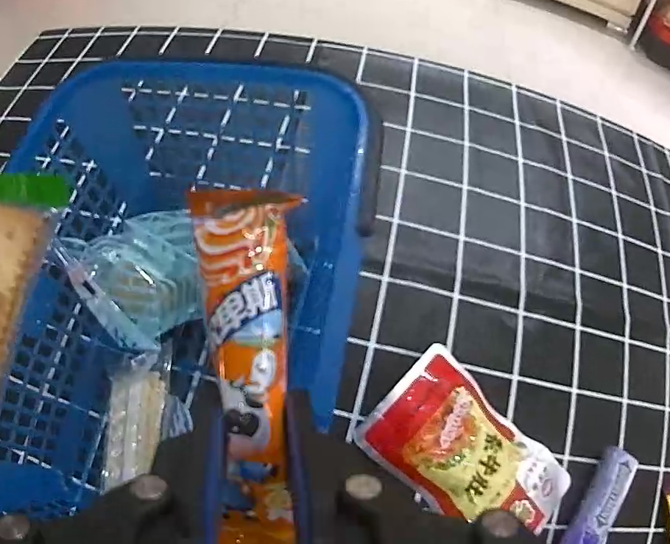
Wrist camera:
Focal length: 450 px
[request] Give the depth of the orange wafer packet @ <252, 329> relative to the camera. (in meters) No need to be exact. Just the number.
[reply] 0.11
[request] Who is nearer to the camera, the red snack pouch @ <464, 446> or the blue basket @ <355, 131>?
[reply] blue basket
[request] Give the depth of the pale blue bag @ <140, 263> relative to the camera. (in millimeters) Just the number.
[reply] 223
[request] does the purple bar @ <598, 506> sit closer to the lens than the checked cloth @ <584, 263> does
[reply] yes
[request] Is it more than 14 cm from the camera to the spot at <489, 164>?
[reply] yes
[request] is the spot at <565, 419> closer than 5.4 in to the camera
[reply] no
